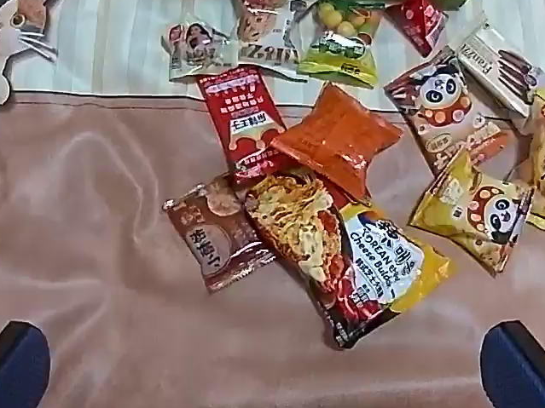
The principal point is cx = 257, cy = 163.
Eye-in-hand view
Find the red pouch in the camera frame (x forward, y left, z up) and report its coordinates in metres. (0.434, 0.018, 0.036)
